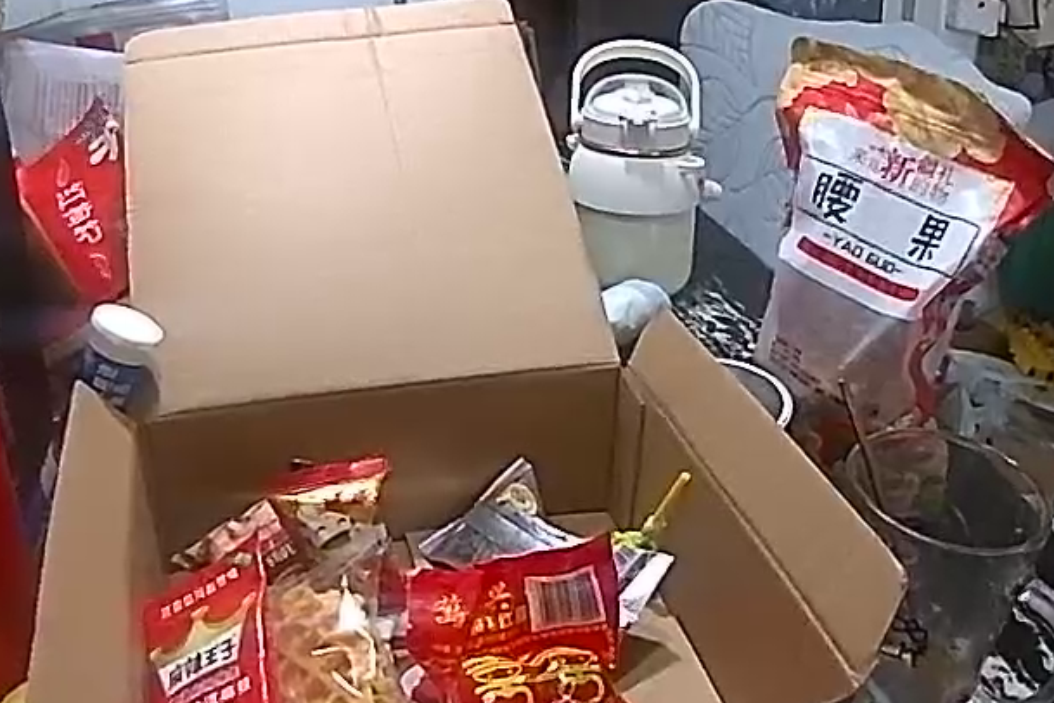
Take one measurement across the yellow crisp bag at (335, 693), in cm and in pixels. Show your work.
True span ≈ 4.0 cm
Edges: (280, 702), (398, 684)
Apparent span = √((398 − 280)² + (702 − 684)²) = 119 px
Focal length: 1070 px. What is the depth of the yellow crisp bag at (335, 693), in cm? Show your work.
Depth = focal length × true span / apparent span = 1070 × 4.0 / 119 = 36.0 cm
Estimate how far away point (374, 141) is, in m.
0.54
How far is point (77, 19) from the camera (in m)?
0.64
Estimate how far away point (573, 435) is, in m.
0.53
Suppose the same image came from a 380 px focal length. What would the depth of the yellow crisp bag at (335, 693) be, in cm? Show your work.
Depth = focal length × true span / apparent span = 380 × 4.0 / 119 = 12.8 cm
